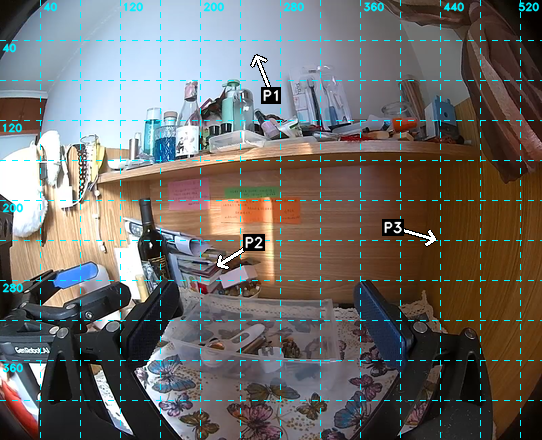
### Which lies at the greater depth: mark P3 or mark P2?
mark P2

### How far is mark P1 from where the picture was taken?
40.4 cm

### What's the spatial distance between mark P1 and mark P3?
59.2 cm

